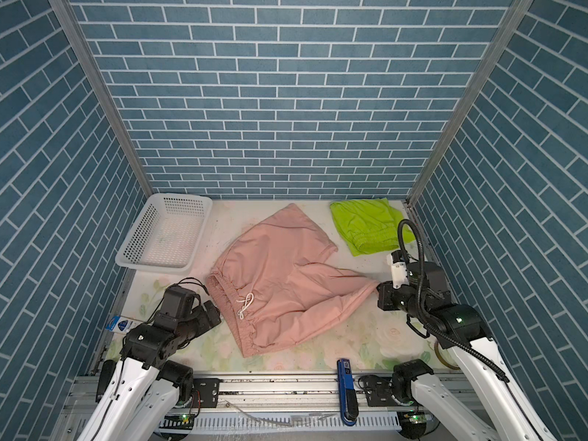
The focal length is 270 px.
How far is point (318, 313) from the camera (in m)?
0.808
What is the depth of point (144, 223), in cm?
106.9
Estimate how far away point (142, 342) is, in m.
0.505
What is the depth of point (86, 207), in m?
0.828
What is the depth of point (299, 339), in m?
0.791
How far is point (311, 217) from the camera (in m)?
1.190
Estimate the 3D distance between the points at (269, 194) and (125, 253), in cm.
64.4
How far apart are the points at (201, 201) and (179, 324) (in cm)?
64.2
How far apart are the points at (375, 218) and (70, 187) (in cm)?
107.2
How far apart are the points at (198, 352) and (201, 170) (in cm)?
71.2
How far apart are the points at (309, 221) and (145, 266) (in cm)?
66.5
